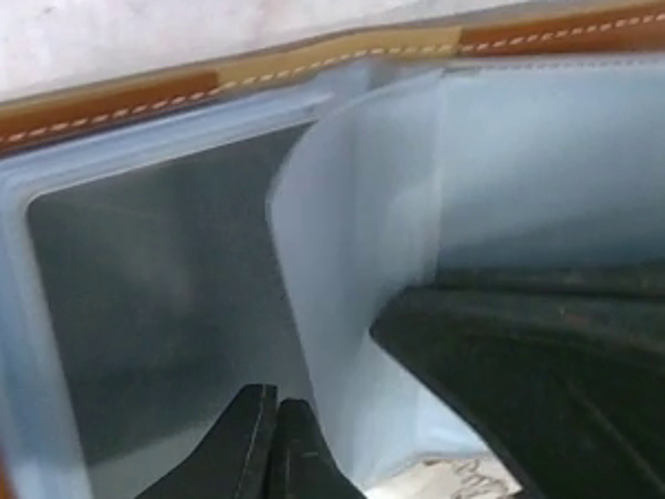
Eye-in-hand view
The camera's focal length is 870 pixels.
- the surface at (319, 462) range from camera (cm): 11
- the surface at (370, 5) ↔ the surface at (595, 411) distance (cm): 8
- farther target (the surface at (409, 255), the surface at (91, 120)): surface at (409, 255)
